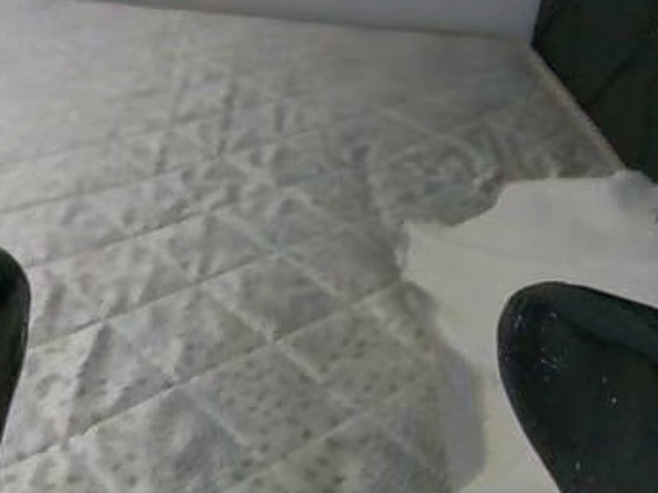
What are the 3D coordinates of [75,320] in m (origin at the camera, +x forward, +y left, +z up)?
(0.620, 0.211, -0.062)

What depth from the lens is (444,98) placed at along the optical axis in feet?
3.725

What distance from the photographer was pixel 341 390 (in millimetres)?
607

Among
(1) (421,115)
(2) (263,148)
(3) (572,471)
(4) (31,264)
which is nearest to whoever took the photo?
(3) (572,471)

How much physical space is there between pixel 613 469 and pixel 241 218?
72.2 centimetres

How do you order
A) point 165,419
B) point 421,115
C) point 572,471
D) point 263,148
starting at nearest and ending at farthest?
point 572,471 → point 165,419 → point 263,148 → point 421,115

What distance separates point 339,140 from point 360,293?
0.311 metres

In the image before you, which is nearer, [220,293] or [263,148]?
[220,293]

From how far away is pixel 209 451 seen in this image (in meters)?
0.531

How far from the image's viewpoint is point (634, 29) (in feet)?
3.353

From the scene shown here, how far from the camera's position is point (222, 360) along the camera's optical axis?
0.611m

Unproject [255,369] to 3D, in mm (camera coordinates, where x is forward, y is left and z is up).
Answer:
(609, 60, -98)

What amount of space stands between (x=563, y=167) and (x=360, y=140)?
0.251m

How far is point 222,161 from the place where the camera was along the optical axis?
0.890m

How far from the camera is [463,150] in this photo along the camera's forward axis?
100.3 cm

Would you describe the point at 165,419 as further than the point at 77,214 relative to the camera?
No

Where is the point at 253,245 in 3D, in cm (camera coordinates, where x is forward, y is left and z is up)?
(75.6, 7.6, 0.1)

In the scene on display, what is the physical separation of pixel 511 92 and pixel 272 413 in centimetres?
76.8

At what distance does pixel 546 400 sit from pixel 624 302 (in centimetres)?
1.5

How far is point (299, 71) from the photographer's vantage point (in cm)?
115.3

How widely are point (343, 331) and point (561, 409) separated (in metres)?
0.578

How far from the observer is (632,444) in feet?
0.262

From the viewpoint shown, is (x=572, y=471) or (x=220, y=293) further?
(x=220, y=293)
